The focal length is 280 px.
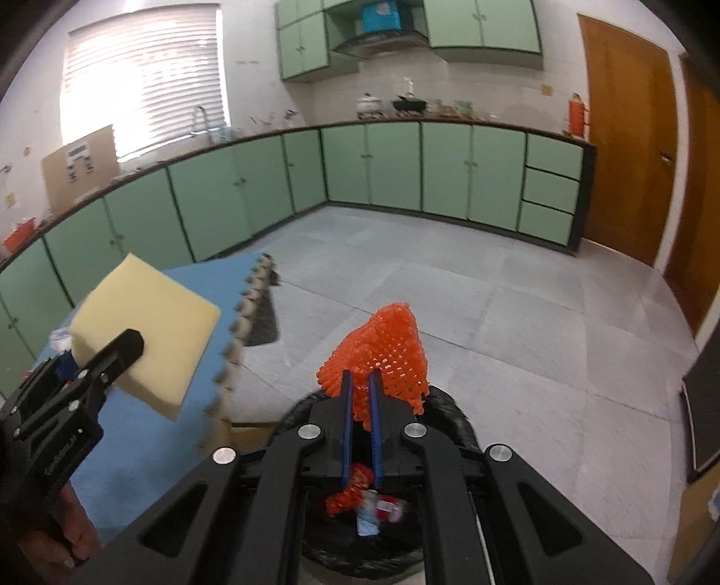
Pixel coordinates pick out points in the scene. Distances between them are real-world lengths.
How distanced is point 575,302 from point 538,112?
1578 mm

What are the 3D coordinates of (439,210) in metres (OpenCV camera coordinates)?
(0.588, -0.715, 1.924)

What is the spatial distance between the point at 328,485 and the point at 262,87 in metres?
2.977

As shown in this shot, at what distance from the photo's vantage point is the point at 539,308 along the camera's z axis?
1.093m

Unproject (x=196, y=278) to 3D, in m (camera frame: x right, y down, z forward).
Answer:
(-0.296, -0.051, 0.435)

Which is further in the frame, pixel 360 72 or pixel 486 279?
pixel 360 72

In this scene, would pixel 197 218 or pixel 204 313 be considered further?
pixel 197 218

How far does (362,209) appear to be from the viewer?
91.61 inches

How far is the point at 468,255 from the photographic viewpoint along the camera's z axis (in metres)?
1.518

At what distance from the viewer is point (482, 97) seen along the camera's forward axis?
5.293 feet

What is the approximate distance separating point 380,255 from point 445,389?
0.945 metres

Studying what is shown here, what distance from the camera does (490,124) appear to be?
4.397ft

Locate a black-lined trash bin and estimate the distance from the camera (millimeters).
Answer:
[450, 419], 417 millimeters

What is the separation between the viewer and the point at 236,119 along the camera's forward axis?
1.858m

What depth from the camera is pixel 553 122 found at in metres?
1.400

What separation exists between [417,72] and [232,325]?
8.615 feet

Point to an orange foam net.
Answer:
(383, 351)

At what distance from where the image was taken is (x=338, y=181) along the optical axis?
228.8 cm

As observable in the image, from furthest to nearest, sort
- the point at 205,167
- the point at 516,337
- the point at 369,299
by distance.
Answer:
the point at 205,167 > the point at 369,299 > the point at 516,337
